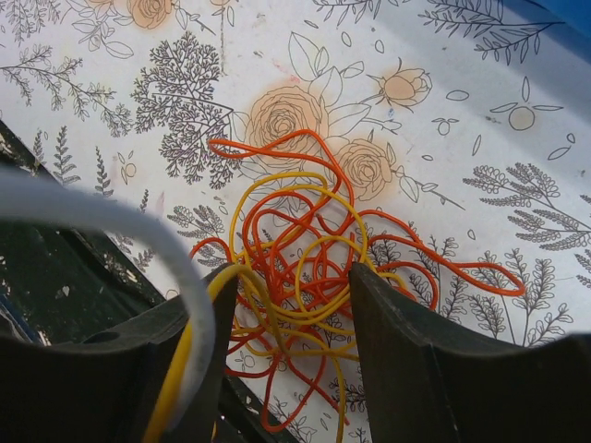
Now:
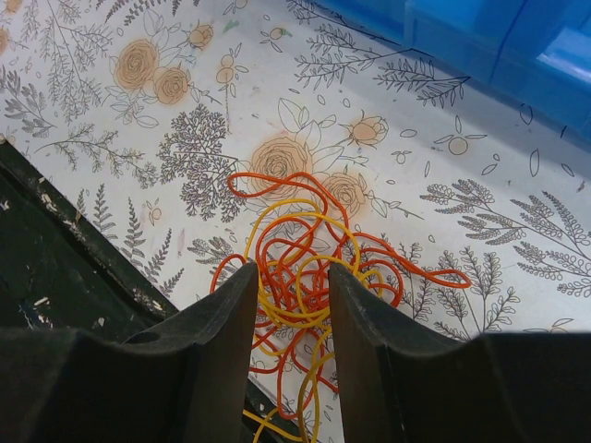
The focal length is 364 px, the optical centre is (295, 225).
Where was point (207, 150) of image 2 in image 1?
[194, 95]
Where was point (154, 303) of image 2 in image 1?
[128, 273]
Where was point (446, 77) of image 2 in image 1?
[519, 21]
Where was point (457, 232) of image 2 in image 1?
[505, 229]
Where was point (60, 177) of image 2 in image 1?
[11, 113]
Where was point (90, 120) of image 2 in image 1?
[46, 41]
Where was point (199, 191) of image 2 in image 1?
[184, 146]
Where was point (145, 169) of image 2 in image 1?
[116, 112]
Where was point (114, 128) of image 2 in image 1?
[77, 55]
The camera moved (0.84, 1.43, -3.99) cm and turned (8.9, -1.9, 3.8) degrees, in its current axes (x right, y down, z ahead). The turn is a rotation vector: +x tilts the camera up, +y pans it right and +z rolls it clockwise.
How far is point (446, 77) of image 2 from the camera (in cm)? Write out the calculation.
Match in image 1: (519, 21)
Lens distortion: small
Without the rotation = (519, 21) rotated by (-8.9, 1.9, -3.8) degrees = (507, 73)
Disparity in x = 507 - 446 = 61 px
Pixels from centre = 507 - 295 = 212 px
Depth = (focal length * move right - pixels from centre * move ahead) / disparity = (364 * 0.84 - 212 * (-3.99)) / 61 = (305.76 - (-845.88)) / 61 = 1151.64 / 61 = 18.9 cm
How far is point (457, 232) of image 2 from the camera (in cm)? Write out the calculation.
Match in image 1: (505, 229)
Lens distortion: small
Without the rotation = (505, 229) rotated by (-8.9, 1.9, -3.8) degrees = (526, 272)
Disparity in x = 526 - 457 = 69 px
Pixels from centre = 526 - 295 = 231 px
Depth = (focal length * move right - pixels from centre * move ahead) / disparity = (364 * 0.84 - 231 * (-3.99)) / 69 = (305.76 - (-921.69)) / 69 = 1227.45 / 69 = 17.8 cm
